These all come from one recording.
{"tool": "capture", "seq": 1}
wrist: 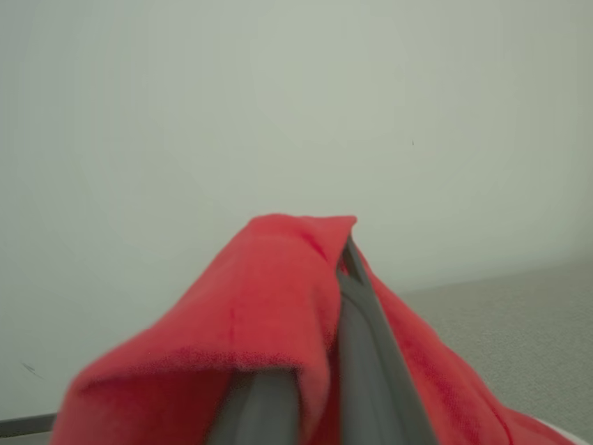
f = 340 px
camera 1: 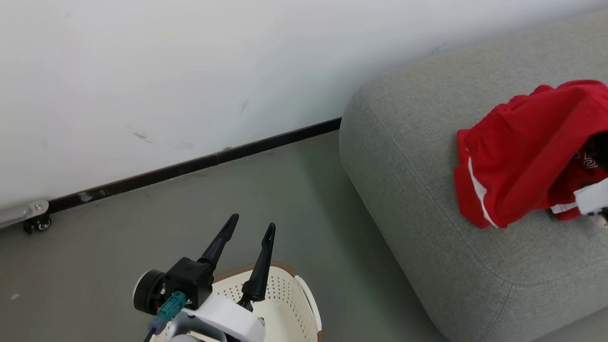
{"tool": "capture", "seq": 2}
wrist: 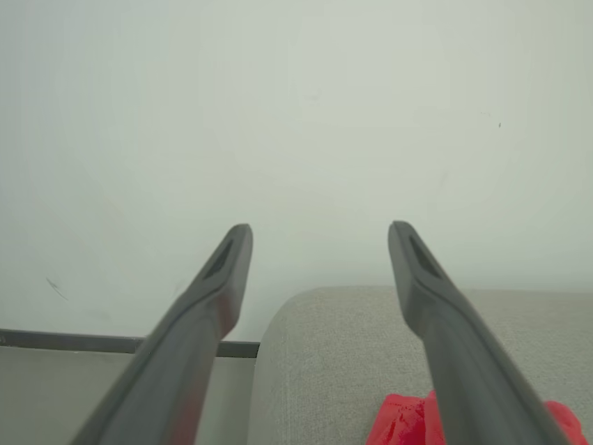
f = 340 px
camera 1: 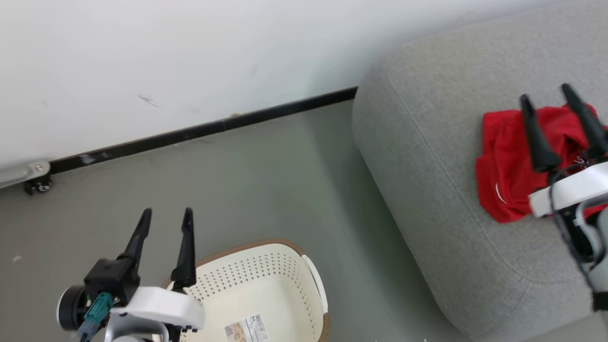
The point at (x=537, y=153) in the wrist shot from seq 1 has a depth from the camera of 31.2 in.
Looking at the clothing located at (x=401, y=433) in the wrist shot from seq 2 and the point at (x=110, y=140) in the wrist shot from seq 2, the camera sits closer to the clothing located at (x=401, y=433) in the wrist shot from seq 2.
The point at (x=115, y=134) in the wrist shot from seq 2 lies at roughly 25.3 in from the camera.
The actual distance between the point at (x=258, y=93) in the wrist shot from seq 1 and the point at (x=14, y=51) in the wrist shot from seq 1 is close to 16.1 in.
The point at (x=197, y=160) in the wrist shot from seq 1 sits 27.2 in from the camera.
